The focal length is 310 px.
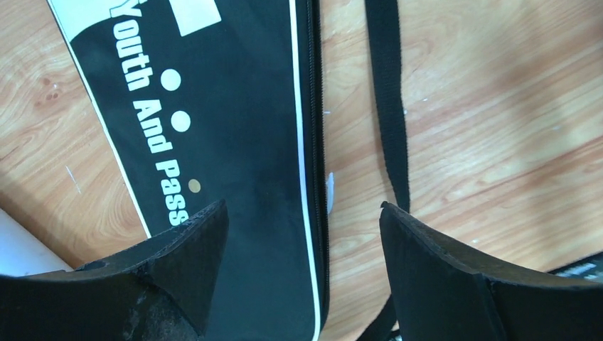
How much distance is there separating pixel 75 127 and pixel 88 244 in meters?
0.093

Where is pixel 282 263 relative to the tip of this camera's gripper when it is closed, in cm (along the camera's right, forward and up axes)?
(-1.4, 4.7, -4.0)

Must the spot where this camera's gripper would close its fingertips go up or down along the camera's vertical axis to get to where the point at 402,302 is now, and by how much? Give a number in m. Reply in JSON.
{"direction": "down", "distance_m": 0.031}

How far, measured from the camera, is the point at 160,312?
79 mm

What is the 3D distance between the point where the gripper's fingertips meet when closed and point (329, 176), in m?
0.061

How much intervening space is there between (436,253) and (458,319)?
1.8 cm

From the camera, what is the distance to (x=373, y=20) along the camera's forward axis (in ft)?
0.599

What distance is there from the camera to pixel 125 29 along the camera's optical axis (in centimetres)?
17.8

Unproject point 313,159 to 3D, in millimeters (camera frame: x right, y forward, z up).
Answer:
(4, 179, 8)

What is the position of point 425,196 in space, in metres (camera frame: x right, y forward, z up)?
(0.077, 0.200, -0.015)

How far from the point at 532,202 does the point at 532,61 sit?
0.086 meters

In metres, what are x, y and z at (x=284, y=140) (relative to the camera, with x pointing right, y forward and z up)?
(-0.013, 0.176, 0.019)

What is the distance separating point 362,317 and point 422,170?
11.5 centimetres

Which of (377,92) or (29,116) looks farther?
(29,116)

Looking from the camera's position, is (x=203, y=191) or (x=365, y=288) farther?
(x=365, y=288)

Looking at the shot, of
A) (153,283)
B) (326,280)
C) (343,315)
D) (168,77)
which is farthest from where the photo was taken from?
(343,315)

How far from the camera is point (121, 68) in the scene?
0.597ft

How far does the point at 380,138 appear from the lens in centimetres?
19.7

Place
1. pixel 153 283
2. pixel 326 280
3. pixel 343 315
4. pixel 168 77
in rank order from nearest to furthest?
1. pixel 153 283
2. pixel 168 77
3. pixel 326 280
4. pixel 343 315

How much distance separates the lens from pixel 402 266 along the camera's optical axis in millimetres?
116

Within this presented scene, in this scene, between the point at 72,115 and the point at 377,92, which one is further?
the point at 72,115

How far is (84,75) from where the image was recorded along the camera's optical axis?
0.642 feet

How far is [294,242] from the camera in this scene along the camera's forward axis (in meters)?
0.190

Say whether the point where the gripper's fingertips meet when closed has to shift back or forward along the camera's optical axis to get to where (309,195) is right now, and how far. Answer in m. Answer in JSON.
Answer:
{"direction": "forward", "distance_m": 0.029}

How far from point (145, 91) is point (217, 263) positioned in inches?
4.54

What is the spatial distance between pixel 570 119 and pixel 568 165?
0.090ft

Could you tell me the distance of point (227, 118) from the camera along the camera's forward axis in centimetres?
17.7
